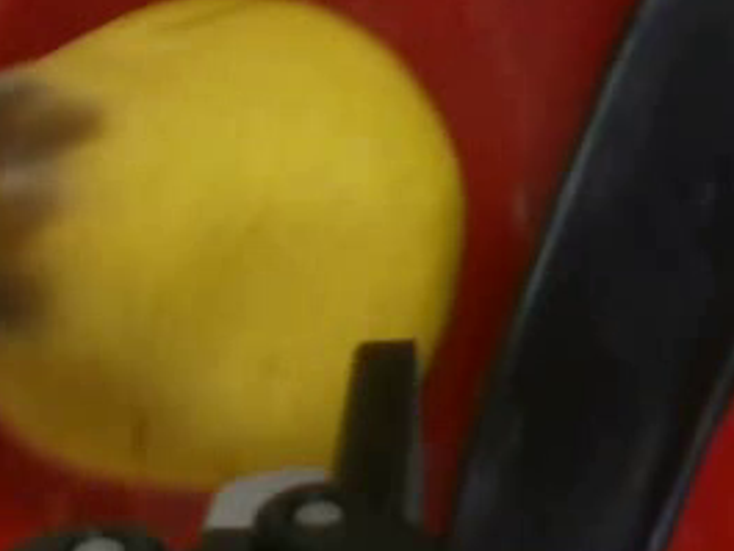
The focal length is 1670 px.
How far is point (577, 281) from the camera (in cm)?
26.1
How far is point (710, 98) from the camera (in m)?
0.261
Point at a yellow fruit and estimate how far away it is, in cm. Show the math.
Pixel: (153, 231)
Edge pixels: (163, 4), (163, 485)
Span in pixels = 485 − 4 = 481 px
Actual span ≈ 6.8 cm
Depth = focal length × actual span / span in pixels = 1670 × 6.8 / 481 = 23.6 cm
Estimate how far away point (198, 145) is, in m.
0.220
